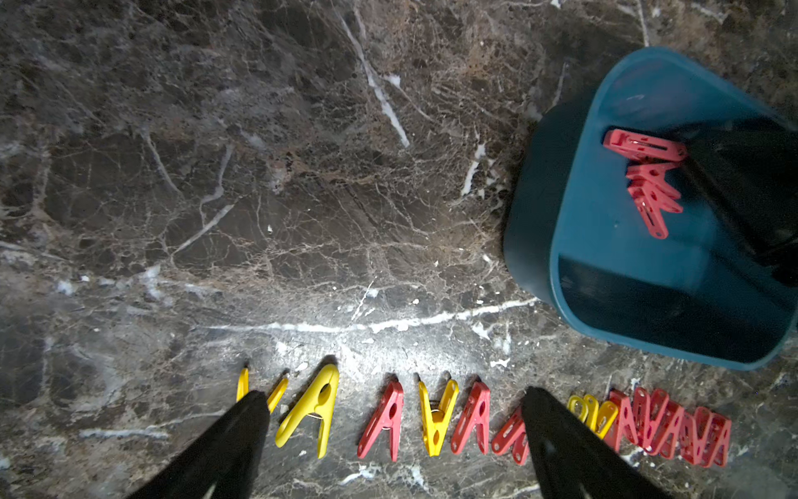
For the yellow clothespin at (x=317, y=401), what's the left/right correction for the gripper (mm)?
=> Left: 50 millimeters.
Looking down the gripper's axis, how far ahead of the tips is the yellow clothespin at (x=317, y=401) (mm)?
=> Roughly 61 millimeters.
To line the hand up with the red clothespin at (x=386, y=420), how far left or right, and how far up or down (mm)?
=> Left: 4 millimeters / down: 113 millimeters.
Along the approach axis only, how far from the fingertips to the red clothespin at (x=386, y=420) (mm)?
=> Roughly 66 millimeters.
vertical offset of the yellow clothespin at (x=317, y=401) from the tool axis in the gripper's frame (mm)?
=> Down: 87 millimeters.
